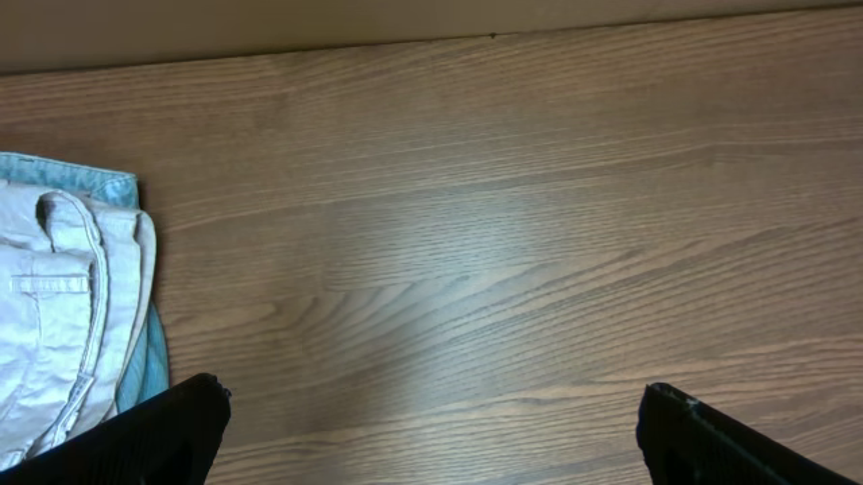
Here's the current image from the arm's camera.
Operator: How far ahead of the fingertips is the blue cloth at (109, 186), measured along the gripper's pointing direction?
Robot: Something like 282 mm.
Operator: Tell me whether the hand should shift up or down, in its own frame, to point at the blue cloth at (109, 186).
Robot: Move down.
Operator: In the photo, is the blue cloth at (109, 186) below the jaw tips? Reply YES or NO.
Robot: NO.
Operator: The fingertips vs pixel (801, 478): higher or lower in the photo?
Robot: In the photo, the fingertips appear higher than pixel (801, 478).
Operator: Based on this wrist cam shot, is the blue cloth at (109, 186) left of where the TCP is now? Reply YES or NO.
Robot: YES.
